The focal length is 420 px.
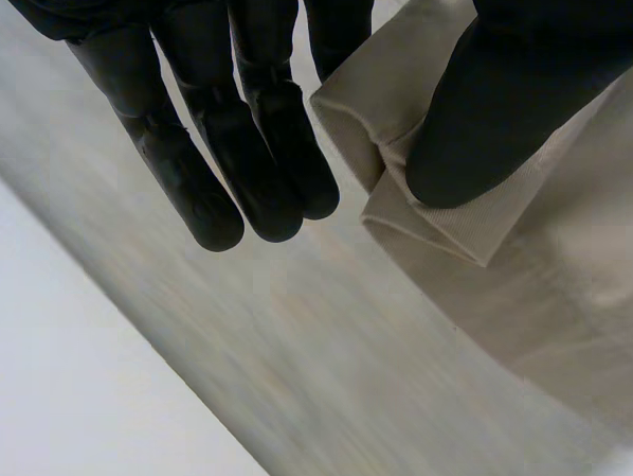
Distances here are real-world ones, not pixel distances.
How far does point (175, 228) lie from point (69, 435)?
10.91 inches

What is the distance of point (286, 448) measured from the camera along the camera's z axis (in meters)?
0.53

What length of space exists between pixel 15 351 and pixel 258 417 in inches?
12.18

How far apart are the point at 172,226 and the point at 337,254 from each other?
0.728 ft

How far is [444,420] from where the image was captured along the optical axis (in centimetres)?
52.2

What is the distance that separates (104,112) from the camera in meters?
0.57

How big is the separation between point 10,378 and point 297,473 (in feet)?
1.22

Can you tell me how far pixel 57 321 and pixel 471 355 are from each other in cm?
52.4

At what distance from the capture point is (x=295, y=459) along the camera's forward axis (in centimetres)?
52.9

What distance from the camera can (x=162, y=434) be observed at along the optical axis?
497mm

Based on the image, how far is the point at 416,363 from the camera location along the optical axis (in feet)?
1.73

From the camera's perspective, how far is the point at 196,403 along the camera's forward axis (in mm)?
514

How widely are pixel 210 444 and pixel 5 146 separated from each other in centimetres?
48.3

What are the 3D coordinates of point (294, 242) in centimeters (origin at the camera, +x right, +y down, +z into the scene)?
(-2.8, 0.6, 54.4)

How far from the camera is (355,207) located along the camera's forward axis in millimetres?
541

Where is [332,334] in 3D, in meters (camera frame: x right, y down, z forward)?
(0.021, 0.125, 0.535)

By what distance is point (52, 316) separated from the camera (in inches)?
20.48

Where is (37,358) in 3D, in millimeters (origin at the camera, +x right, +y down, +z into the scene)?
(-342, 148, 506)
